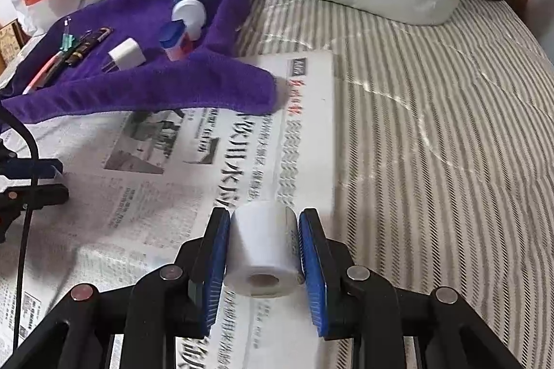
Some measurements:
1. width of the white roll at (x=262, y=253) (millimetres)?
25 millimetres.
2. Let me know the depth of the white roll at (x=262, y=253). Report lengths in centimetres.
9.5 centimetres.
